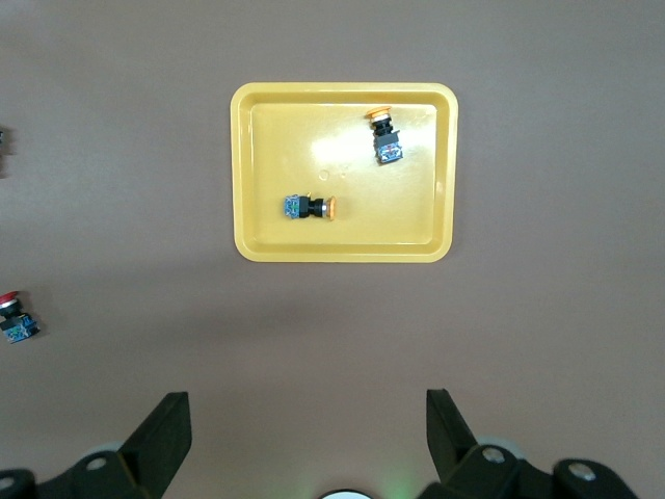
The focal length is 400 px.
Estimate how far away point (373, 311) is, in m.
0.66
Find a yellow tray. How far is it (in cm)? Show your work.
Pixel: (301, 135)
Edge pixels: (233, 172), (454, 172)
Size in pixels = 454 - 233 = 221 px
Physical size ≈ 33.1 cm
Distance = focal length × physical size / size in pixels = 400 × 33.1 / 221 = 59.9 cm
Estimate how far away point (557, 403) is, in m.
0.68
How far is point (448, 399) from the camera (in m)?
0.14
